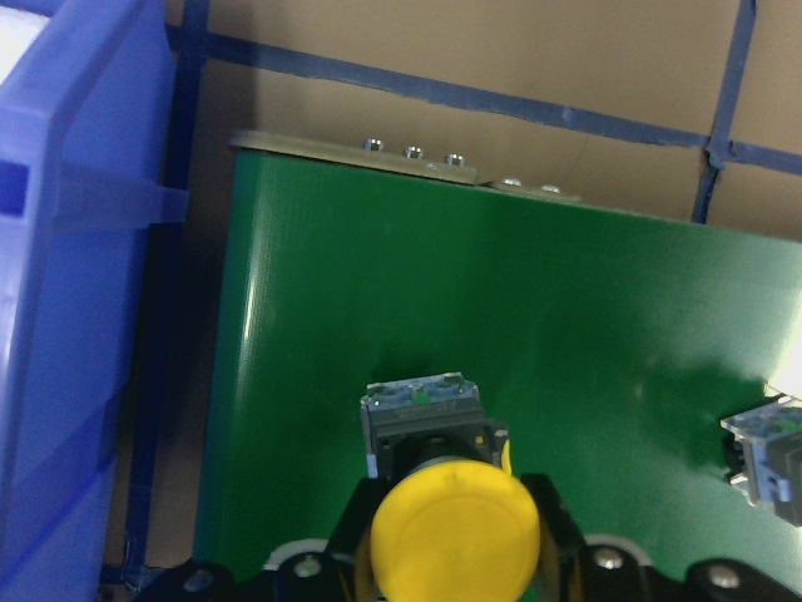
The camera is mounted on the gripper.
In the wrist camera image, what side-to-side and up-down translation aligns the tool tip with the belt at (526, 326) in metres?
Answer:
0.03 metres to the right and 0.04 metres up.
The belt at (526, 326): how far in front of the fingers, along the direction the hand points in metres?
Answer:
0.05 metres.
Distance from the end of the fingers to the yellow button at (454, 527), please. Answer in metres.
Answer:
0.04 metres.
